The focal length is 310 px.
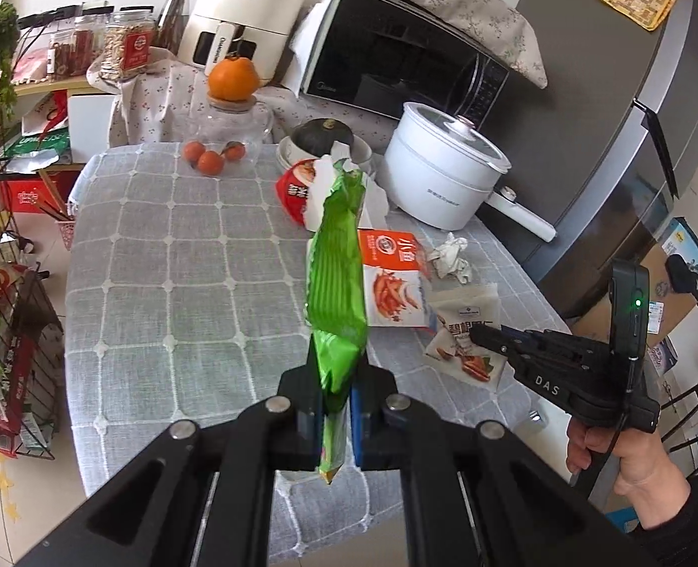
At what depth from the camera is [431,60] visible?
507 mm

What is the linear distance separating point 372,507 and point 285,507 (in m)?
0.09

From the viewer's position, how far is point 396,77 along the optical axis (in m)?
0.53

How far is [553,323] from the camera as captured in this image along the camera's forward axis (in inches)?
20.40

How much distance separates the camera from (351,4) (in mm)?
381

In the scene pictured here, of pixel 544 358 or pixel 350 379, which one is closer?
pixel 350 379

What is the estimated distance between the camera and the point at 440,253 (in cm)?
46.7

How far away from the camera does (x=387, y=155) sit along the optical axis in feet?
1.81

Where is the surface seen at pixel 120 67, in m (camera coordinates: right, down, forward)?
(-0.440, -0.412, 0.352)

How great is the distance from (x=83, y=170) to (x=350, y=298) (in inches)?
21.28

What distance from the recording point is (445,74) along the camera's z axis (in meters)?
0.54

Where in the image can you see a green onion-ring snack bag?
(340, 272)

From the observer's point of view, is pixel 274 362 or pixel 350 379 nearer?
pixel 350 379

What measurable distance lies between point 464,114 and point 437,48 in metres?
0.19

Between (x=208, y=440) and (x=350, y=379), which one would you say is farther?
(x=350, y=379)

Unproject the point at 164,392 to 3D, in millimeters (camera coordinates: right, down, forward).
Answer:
(-154, 94, 213)

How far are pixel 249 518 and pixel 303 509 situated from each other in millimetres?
214

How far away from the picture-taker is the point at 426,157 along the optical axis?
1.564 ft

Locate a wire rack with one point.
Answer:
(0, 327)
